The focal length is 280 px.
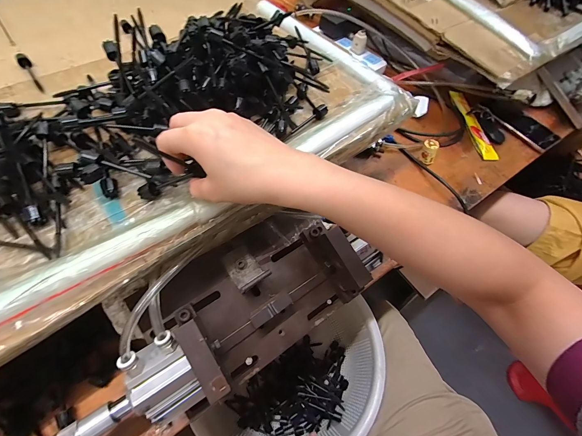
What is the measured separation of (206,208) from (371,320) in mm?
417

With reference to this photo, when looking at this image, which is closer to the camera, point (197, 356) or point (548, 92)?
point (197, 356)

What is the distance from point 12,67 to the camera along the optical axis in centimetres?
38.9

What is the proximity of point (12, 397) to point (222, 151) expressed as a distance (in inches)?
13.68

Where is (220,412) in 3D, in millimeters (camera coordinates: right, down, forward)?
(-128, 353, 514)

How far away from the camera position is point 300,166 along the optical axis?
21.1 cm

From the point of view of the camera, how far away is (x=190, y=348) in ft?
0.814

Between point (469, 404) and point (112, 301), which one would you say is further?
point (469, 404)

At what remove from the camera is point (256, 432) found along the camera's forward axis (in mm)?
526

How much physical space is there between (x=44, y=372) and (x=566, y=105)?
1016mm

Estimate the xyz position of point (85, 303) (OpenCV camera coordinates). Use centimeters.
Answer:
(-17.0, 7.0, 23.4)

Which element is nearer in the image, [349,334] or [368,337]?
[368,337]

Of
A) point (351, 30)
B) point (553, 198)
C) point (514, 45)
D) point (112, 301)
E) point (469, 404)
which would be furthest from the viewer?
point (351, 30)

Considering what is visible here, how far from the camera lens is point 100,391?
1.026 feet

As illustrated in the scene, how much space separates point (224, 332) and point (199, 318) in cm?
3.2

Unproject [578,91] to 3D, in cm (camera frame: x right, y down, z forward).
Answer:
(60.4, -26.6, 59.4)

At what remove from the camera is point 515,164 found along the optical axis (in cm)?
54.4

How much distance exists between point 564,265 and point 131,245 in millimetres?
830

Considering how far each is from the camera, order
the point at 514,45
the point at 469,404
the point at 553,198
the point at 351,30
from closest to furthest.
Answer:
the point at 469,404
the point at 514,45
the point at 553,198
the point at 351,30

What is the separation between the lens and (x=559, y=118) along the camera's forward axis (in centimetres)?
62.0

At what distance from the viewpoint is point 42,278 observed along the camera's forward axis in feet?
0.732

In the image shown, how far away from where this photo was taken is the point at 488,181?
523 millimetres

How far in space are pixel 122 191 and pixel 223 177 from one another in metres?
0.142
